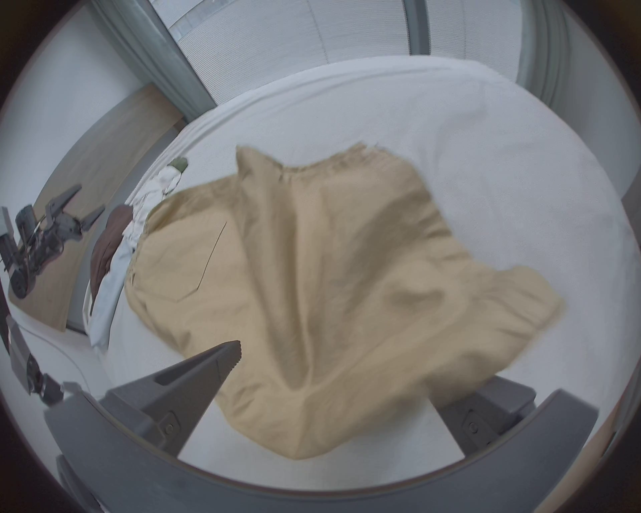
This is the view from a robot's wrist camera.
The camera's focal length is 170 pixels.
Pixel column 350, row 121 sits 232 millimeters from the camera.
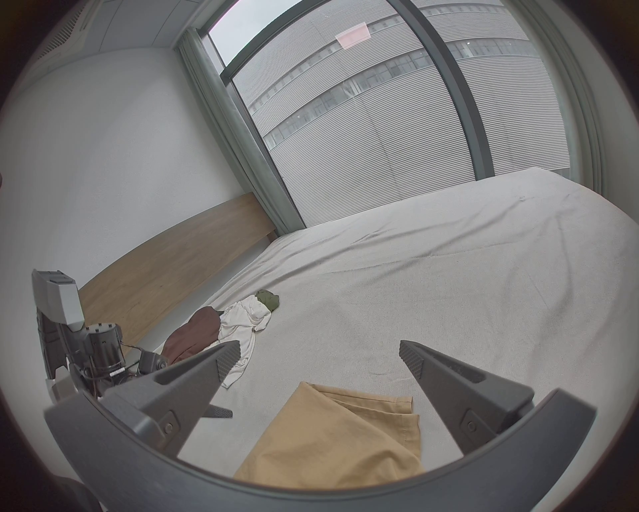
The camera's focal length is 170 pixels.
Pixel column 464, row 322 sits 219 millimeters from the camera.
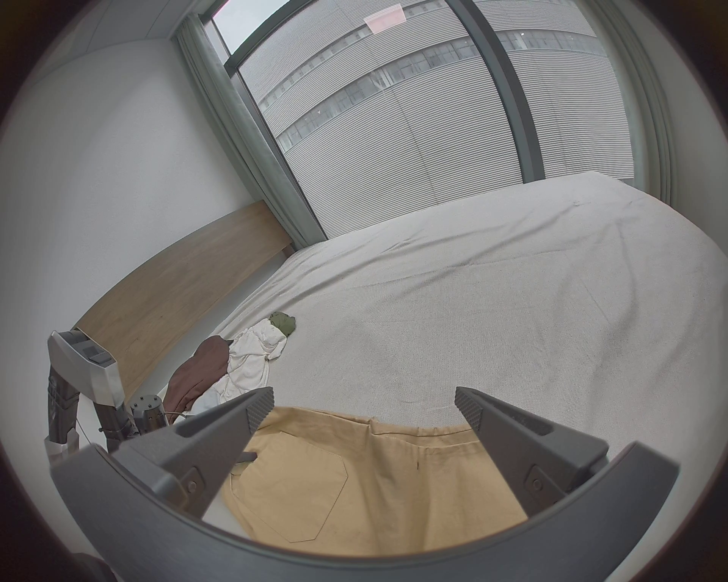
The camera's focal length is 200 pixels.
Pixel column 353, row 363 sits 336 millimeters from the camera.
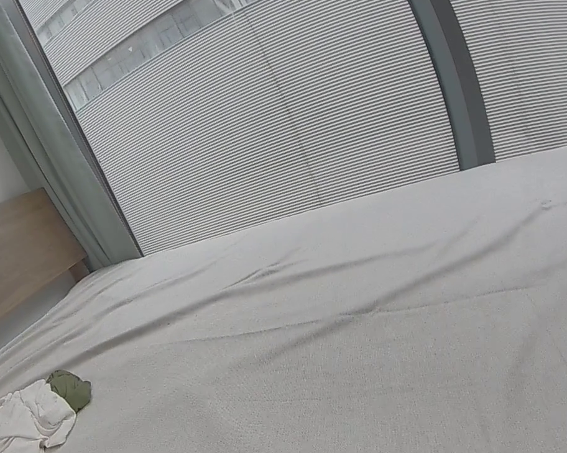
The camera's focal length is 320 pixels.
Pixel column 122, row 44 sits 1137 millimeters from the camera.
